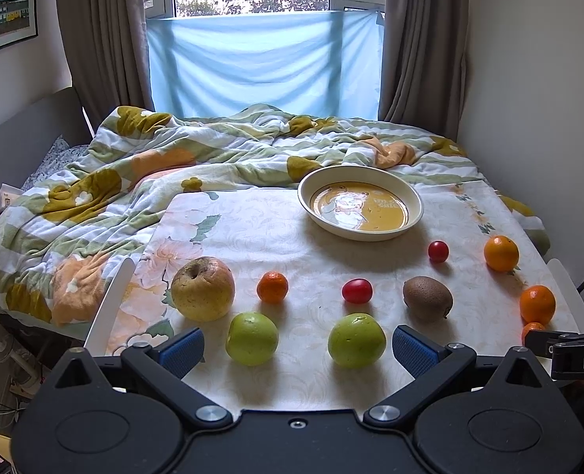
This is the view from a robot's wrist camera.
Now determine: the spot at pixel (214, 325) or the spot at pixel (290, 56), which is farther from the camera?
spot at pixel (290, 56)
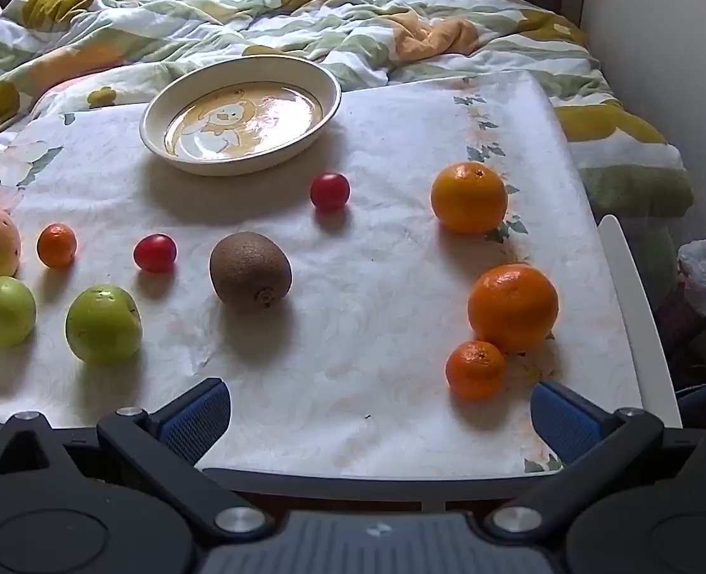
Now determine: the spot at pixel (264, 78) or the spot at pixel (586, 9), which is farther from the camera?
spot at pixel (586, 9)
